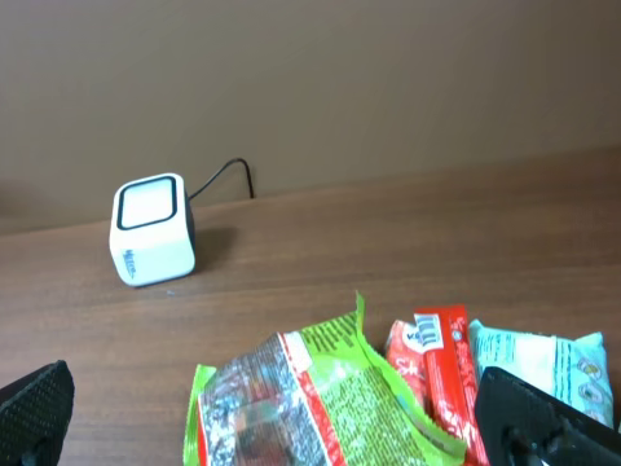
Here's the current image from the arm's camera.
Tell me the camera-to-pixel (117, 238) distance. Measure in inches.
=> About 17.8 inches
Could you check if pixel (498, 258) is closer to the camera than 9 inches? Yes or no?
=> No
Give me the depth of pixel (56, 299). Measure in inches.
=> About 18.6 inches
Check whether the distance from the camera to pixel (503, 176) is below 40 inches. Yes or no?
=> Yes
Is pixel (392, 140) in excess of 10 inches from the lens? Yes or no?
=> Yes
